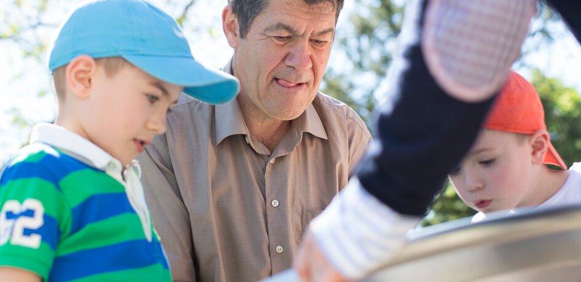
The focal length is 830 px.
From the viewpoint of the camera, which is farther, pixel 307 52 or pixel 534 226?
pixel 307 52

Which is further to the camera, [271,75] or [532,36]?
[532,36]

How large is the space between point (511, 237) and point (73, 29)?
119cm

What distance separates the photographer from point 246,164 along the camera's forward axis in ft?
9.94

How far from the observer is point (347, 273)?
1166 millimetres

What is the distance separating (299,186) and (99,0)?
131 cm

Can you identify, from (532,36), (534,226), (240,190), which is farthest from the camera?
(532,36)

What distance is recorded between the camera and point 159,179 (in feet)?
9.37

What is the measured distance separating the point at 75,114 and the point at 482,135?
3.64 feet

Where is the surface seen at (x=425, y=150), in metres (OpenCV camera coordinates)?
(0.18, 0.01, 1.13)

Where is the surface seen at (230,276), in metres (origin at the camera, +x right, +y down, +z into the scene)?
(-0.21, 0.48, 2.90)

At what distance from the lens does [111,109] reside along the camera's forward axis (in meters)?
1.86

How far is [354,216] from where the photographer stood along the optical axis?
1171mm

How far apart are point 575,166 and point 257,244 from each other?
111cm

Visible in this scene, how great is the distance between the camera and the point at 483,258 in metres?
1.26

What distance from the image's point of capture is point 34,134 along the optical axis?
192 cm

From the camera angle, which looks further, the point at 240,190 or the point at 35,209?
the point at 240,190

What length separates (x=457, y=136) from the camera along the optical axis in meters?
1.15

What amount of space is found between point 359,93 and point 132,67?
12309mm

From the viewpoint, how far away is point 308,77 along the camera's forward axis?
300 cm

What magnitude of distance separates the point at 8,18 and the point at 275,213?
311 inches

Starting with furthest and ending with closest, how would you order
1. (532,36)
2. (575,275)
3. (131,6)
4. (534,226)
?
(532,36), (131,6), (575,275), (534,226)

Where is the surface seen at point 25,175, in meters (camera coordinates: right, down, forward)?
(-0.56, 0.07, 1.73)
